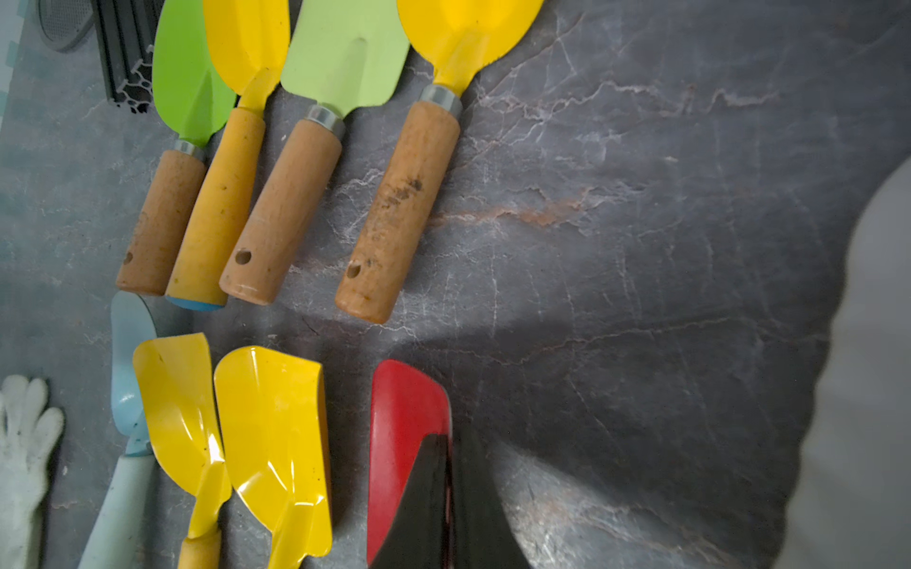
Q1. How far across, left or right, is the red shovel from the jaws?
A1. 1.6 cm left

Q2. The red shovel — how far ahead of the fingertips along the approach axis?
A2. Approximately 2.7 cm

